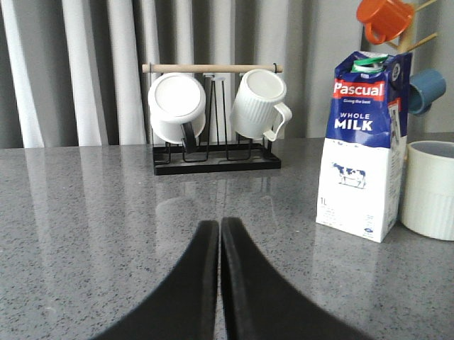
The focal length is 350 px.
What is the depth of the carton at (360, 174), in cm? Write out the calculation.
True size ~ 17.7 cm
Endpoints: (353, 233), (373, 73)
Apparent size = sqrt((373 - 353)**2 + (233 - 73)**2) = 161 px
Depth = focal length * true size / apparent size = 350 * 17.7 / 161 = 38.5 cm
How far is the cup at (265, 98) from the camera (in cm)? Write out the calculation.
True size ~ 11.6 cm
Endpoints: (253, 138), (274, 74)
Apparent size = sqrt((274 - 253)**2 + (138 - 74)**2) = 67 px
Depth = focal length * true size / apparent size = 350 * 11.6 / 67 = 60.6 cm
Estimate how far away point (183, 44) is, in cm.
72.6
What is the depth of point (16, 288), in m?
0.30
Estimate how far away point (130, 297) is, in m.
0.29
